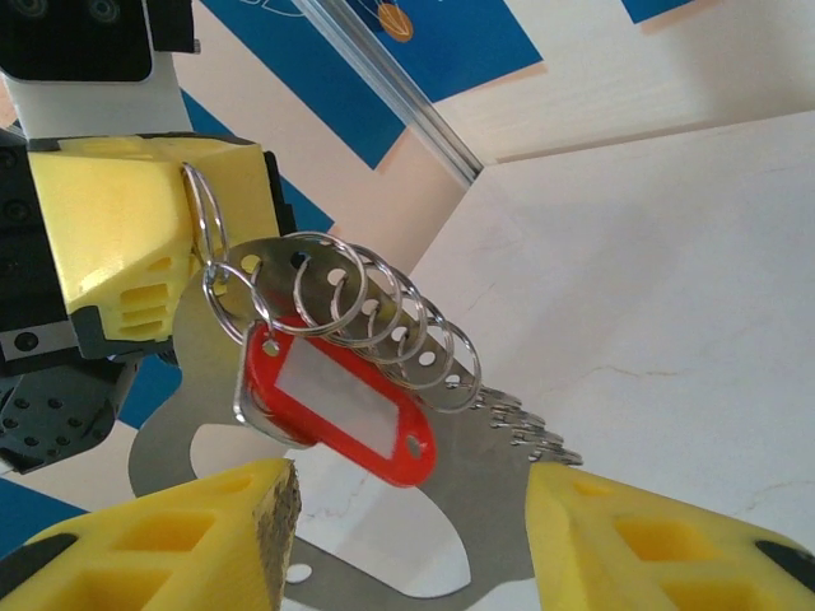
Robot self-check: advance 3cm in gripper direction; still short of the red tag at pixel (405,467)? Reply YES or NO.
NO

